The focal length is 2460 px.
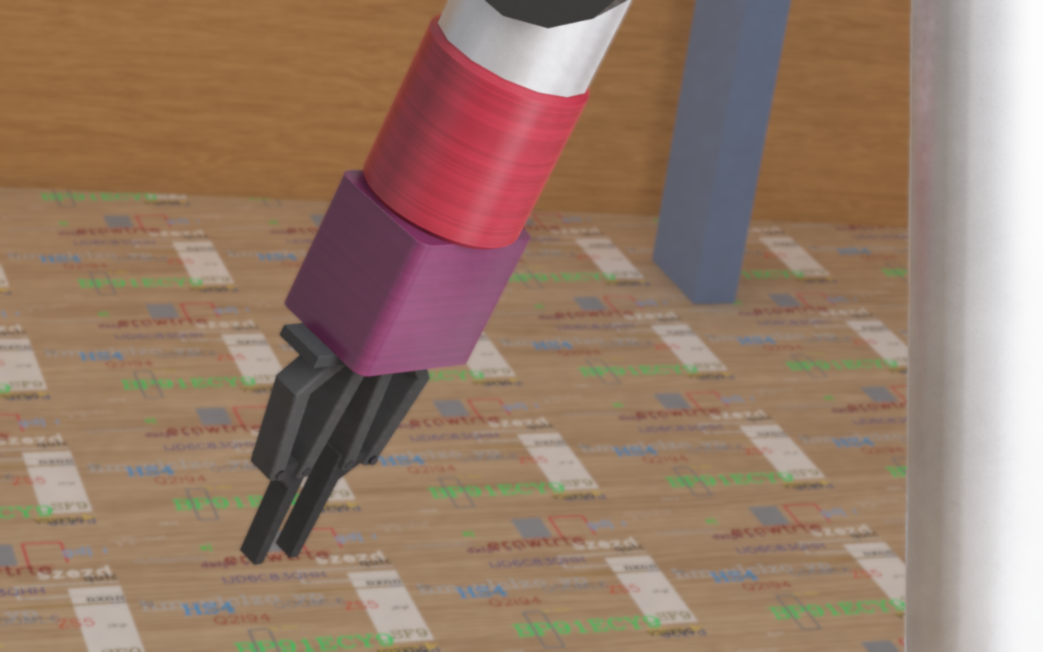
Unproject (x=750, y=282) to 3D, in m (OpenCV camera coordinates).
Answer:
(0.396, -0.076, 4.258)

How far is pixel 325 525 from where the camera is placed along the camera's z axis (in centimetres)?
327.4

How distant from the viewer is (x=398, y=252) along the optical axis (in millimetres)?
956

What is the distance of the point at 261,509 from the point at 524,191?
0.191m

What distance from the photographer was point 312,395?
1.019m

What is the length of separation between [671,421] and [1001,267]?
2.865 meters

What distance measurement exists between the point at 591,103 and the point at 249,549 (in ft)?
11.025

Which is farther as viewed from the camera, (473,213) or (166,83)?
(166,83)

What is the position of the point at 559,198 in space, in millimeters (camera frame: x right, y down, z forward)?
(68, -230, 4431)

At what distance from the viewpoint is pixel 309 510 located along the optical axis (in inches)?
41.60

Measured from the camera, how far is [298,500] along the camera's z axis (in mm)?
1060

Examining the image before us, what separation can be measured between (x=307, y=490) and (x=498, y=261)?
14.3 cm

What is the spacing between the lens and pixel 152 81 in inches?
164.28

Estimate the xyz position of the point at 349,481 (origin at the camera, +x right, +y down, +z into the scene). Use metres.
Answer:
(-0.237, 0.214, 3.396)

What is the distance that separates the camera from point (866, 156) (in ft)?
14.862

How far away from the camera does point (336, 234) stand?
97.6 centimetres

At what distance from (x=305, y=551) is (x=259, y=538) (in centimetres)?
217.4

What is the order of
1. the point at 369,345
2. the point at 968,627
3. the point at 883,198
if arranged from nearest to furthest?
the point at 968,627
the point at 369,345
the point at 883,198

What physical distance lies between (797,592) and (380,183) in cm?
239.4

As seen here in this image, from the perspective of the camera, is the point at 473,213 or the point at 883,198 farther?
the point at 883,198

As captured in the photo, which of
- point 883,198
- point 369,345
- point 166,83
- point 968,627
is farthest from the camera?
point 883,198

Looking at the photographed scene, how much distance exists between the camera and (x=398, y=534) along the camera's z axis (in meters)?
3.278

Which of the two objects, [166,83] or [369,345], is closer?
[369,345]
